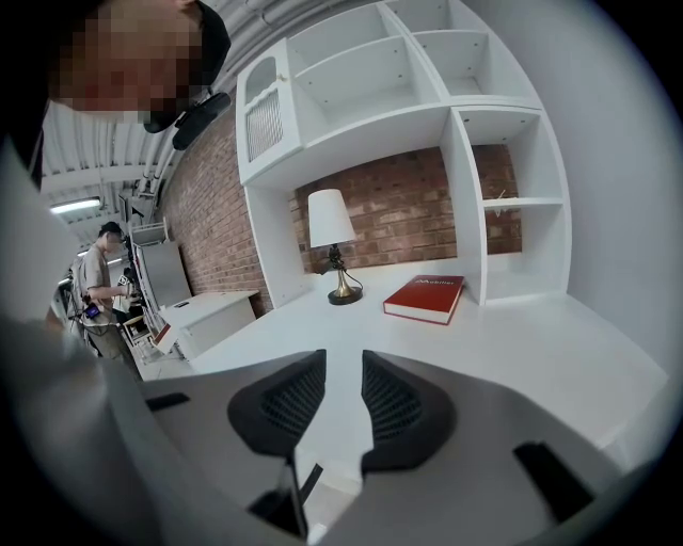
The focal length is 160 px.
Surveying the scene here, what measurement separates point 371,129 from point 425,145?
9.63 inches

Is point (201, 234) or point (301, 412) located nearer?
point (301, 412)

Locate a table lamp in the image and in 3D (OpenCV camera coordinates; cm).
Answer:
(333,240), at (-3.3, -9.1, 47.8)

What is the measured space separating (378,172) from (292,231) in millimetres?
481

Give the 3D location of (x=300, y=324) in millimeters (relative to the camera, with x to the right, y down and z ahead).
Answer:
(-133, 163, 465)

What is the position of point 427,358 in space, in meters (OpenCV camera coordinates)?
(0.146, 0.155, 0.245)

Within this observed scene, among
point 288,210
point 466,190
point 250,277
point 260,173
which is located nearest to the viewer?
point 466,190

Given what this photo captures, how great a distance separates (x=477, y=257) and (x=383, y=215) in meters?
0.42

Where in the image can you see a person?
(100, 283)

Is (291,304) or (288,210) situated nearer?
(291,304)

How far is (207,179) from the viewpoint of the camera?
1096 millimetres

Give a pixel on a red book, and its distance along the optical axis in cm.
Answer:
[424, 296], 40.5 cm

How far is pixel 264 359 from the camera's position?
31.9 centimetres

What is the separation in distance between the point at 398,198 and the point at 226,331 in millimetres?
1223

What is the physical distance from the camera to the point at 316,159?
0.49 metres

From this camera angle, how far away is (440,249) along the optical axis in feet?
2.02

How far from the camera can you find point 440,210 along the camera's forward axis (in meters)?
0.58

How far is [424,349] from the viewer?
0.27 metres

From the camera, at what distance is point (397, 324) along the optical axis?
367 millimetres

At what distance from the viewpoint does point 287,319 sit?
51.7 centimetres
